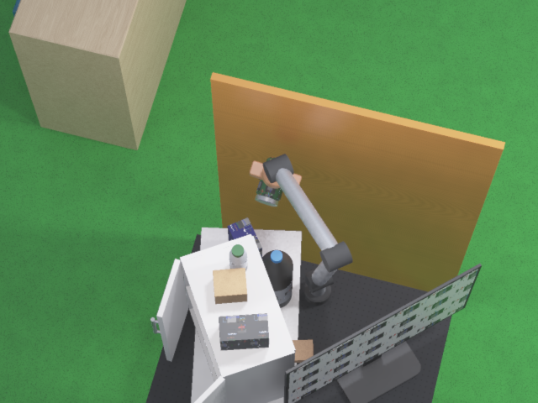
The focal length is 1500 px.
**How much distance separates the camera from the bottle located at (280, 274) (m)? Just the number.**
3.89

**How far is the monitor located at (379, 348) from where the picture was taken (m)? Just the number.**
3.91

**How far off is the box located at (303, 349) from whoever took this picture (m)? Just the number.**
4.05

